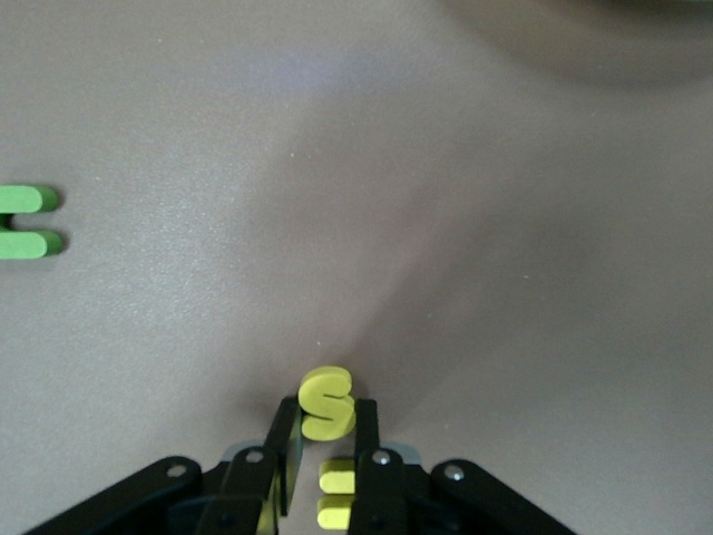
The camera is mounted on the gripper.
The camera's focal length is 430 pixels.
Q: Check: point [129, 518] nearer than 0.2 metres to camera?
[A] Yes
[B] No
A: [A]
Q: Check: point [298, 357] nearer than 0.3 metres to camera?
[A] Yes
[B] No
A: [A]
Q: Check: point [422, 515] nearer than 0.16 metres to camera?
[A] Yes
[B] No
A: [A]
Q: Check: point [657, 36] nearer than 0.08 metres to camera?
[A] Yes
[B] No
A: [B]
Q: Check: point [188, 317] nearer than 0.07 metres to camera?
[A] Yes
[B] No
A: [B]
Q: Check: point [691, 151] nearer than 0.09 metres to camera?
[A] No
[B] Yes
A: [A]
